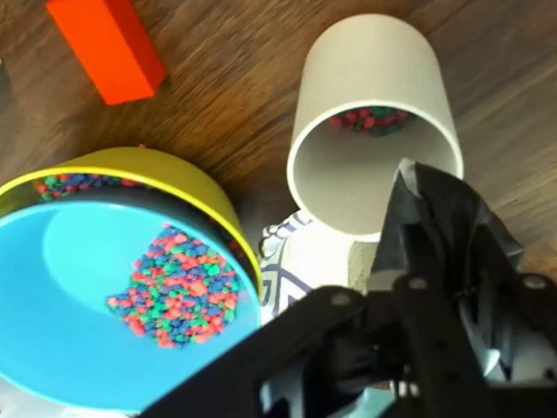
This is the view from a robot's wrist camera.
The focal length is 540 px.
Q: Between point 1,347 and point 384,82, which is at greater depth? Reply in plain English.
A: Point 1,347 is farther.
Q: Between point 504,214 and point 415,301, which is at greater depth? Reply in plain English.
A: Point 504,214 is farther.
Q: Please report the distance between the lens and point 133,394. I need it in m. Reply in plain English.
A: Its depth is about 0.419 meters.
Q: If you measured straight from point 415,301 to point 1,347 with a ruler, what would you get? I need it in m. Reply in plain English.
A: approx 0.345 meters
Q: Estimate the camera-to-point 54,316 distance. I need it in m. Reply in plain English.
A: That's 0.425 meters.
